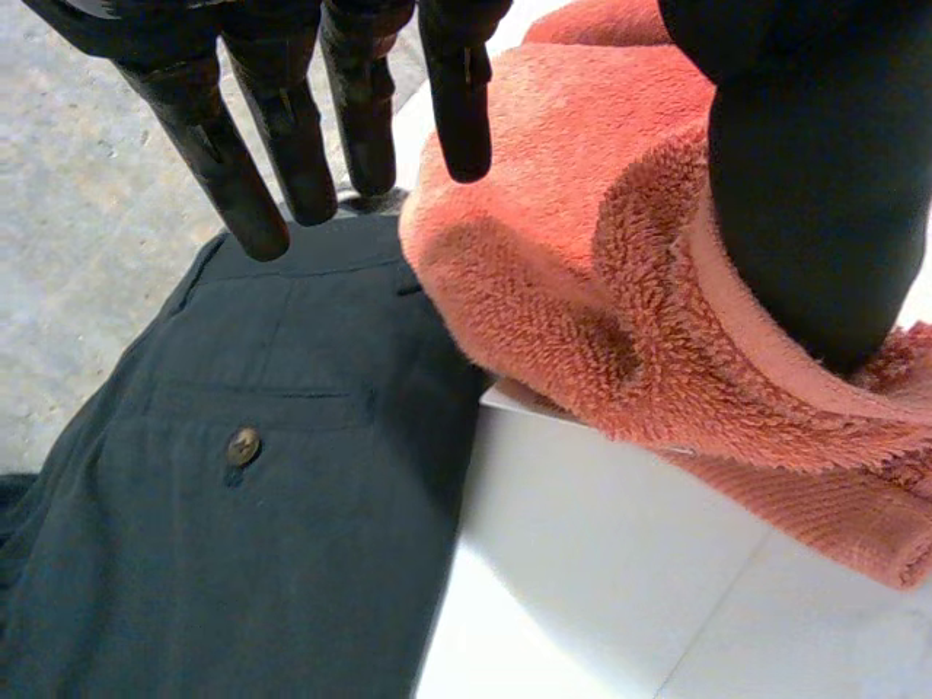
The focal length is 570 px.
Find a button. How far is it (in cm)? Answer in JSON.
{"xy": [243, 447], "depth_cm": 22.7}
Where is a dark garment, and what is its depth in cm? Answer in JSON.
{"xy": [235, 530], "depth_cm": 20.7}
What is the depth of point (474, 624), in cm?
14.5
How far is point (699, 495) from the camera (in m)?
0.135
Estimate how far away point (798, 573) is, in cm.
11.6
